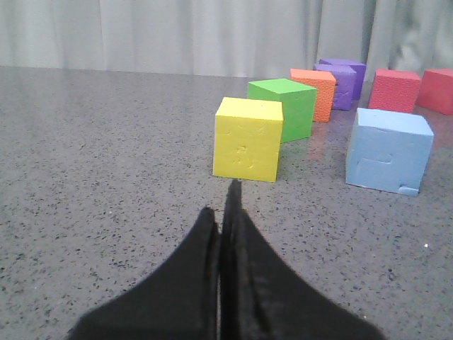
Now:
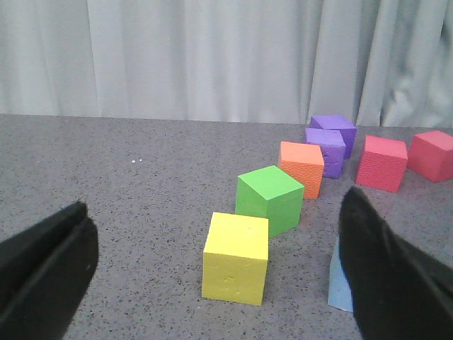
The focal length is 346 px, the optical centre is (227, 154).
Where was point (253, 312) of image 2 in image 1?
[267, 186]
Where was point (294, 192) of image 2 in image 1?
[306, 92]
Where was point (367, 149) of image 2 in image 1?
[378, 75]
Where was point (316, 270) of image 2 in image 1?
[331, 163]
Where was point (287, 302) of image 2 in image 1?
[302, 180]
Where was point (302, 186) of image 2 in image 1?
[315, 89]
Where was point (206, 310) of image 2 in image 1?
[218, 183]
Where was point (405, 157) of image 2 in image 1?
[418, 80]
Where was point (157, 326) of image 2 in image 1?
[166, 192]
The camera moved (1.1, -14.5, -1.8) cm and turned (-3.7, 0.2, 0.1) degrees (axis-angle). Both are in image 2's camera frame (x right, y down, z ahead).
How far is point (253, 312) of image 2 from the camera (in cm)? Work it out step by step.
Same point in image 1: (267, 186)
Lens distortion: small
With the camera's turn undone = (267, 186) rotated by (3.7, -0.2, -0.1) degrees = (266, 163)
Disparity in y = 163 - 312 = -149 px
Pixels from centre = 163 - 154 = 9 px
Depth = (focal length × move down - pixels from centre × move ahead) / disparity = (346 × (-14.5) - 9 × (-1.8)) / (-149) = (-5017 - (-16.2)) / (-149) = -5000.8 / (-149) = 33.6 cm
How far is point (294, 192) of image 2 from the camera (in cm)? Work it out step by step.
Same point in image 1: (306, 92)
Lens distortion: small
With the camera's turn undone = (306, 92) rotated by (3.7, -0.2, -0.1) degrees = (306, 69)
Disparity in y = 69 - 192 = -123 px
Pixels from centre = 69 - 154 = -85 px
Depth = (focal length × move down - pixels from centre × move ahead) / disparity = (346 × (-14.5) - (-85) × (-1.8)) / (-123) = (-5017 - 153) / (-123) = -5170 / (-123) = 42.0 cm
